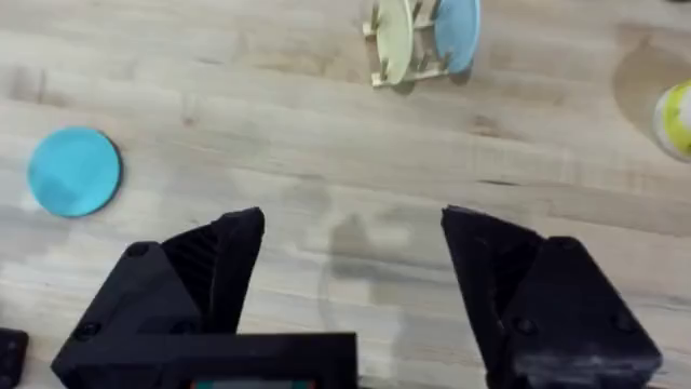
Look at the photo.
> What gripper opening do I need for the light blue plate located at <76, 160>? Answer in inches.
4.7
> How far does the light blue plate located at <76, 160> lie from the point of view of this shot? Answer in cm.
50.4
